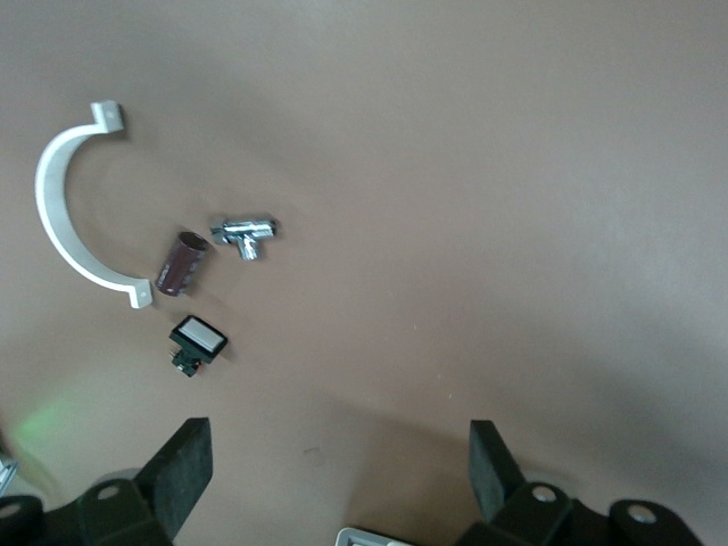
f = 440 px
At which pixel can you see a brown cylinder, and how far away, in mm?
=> <183, 263>, 424 mm
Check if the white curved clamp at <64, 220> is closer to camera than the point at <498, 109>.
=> no
